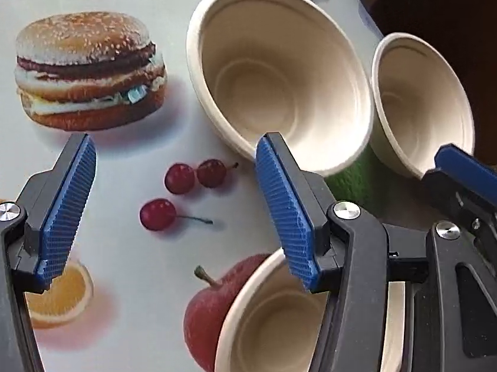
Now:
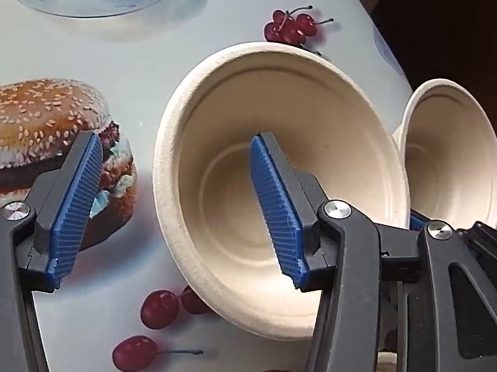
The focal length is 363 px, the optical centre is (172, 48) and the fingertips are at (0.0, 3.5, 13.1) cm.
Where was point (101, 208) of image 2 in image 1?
[140, 97]
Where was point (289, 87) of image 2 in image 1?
[282, 20]
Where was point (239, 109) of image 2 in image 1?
[242, 32]
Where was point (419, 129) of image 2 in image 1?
[396, 80]
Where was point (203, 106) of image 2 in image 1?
[214, 23]
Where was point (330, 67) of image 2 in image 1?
[307, 6]
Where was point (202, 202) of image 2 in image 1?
[217, 96]
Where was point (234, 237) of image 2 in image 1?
[242, 124]
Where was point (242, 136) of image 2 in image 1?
[244, 52]
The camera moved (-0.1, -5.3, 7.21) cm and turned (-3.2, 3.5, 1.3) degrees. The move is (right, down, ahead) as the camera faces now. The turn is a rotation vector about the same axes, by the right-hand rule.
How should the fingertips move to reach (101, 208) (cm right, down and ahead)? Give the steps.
Match in image 1: (140, 97)
Lens distortion: too large to triangulate
Depth ≈ 14.7 cm
Right of the camera ≈ -3.2 cm
Down from the camera ≈ 7.1 cm
Offset = (right, down, depth) − fingertips = (-3.2, 7.1, 14.7) − (0.0, 3.5, 13.1) = (-3.2, 3.6, 1.6) cm
Between the fingers? no
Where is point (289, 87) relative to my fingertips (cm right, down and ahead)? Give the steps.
Match in image 1: (282, 20)
Lens distortion: small
Corrected for the turn = (282, 20) rotated by (3.2, -3.5, -1.3) degrees = (258, -2)
Shift in y = -2 − 87 = -89 px
Pixels from centre = -2 − 48 = -50 px
Depth = (focal length × move down − pixels from centre × move ahead) / shift = (363 × (-5.3) − (-50) × 7.21) / (-89) = (-1923.9 − (-360.5)) / (-89) = -1563.4 / (-89) = 17.6 cm
Right of the camera ≈ 5.8 cm
Down from the camera ≈ 2.0 cm
Offset = (right, down, depth) − fingertips = (5.8, 2.0, 17.6) − (0.0, 3.5, 13.1) = (5.8, -1.5, 4.5) cm
Between the fingers? no
